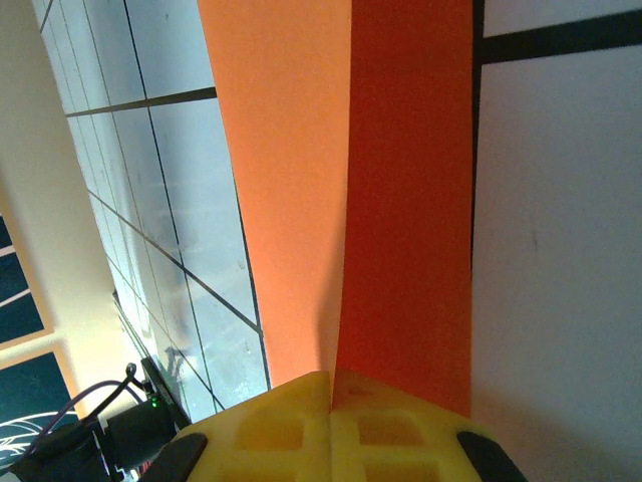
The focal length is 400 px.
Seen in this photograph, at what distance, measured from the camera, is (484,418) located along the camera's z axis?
8.5cm

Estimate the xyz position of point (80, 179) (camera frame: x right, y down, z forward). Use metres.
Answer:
(-0.377, -0.104, 0.618)

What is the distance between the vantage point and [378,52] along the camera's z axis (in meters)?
0.075

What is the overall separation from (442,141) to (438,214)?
0.014 meters

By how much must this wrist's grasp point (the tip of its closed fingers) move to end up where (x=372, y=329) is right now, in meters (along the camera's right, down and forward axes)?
(0.010, -0.014, 0.003)

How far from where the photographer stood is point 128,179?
12.25 inches

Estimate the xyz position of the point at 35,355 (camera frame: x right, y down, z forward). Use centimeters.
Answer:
(-47.2, 18.3, 65.0)

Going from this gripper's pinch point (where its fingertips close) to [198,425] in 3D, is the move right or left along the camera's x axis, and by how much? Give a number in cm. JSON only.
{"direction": "left", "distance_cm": 2.3}

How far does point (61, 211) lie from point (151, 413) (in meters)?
0.371

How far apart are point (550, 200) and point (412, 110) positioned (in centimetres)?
3.0

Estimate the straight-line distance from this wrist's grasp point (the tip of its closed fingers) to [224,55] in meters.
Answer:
0.103

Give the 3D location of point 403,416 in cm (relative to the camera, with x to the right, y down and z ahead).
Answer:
(1.5, 3.0, 7.0)

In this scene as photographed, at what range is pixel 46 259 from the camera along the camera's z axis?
2.043 ft

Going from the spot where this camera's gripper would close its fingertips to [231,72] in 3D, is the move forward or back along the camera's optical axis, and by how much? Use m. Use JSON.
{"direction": "forward", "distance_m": 0.030}

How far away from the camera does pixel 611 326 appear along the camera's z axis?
0.059 metres

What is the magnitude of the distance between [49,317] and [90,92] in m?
0.467

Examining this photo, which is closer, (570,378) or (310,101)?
(570,378)

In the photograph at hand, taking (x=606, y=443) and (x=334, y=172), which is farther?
(x=334, y=172)

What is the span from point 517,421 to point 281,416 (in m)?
0.047

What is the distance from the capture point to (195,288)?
0.243 m

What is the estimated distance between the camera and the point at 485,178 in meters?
0.069

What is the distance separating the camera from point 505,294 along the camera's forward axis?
0.072 m

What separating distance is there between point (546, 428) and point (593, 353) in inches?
0.79

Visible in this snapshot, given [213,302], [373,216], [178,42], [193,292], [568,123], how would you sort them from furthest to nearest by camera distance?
1. [193,292]
2. [213,302]
3. [178,42]
4. [373,216]
5. [568,123]

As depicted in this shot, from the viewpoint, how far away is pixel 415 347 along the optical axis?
92mm

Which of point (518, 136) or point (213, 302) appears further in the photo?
point (213, 302)

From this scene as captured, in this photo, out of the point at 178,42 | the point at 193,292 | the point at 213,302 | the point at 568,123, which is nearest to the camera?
the point at 568,123
